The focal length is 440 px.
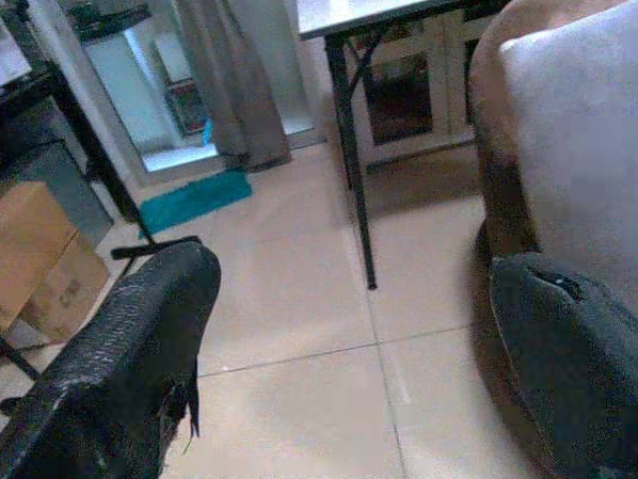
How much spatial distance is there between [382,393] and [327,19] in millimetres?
804

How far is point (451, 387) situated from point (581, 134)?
0.73 meters

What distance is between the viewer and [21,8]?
1.19 metres

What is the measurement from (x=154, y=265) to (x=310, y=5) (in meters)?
1.15

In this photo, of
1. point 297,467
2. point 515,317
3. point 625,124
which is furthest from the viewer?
point 297,467

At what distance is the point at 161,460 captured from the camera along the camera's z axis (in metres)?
0.07

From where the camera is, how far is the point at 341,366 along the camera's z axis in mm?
1039

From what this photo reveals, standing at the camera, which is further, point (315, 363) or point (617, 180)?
point (315, 363)

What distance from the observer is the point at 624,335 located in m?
0.07

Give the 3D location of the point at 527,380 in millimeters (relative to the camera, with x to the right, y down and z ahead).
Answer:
(41, 28, 84)

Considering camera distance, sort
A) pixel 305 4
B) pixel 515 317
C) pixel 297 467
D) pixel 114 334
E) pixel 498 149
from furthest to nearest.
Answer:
pixel 305 4 → pixel 297 467 → pixel 498 149 → pixel 515 317 → pixel 114 334

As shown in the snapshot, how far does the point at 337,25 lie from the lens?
81.5cm

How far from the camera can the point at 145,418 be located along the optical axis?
6.7 centimetres

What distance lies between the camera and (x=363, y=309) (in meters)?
1.16

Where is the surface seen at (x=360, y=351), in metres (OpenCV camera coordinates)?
(0.102, 0.275, 1.062)

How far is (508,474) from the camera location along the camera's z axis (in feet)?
2.59

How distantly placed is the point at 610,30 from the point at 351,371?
0.86 m

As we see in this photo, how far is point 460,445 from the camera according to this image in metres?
0.84

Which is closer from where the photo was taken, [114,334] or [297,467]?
[114,334]

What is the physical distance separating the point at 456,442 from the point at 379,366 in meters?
0.23

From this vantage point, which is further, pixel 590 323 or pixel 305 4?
pixel 305 4

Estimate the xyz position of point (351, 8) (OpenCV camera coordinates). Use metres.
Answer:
(0.070, -0.492, 0.912)

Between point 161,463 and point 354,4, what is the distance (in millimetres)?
1036
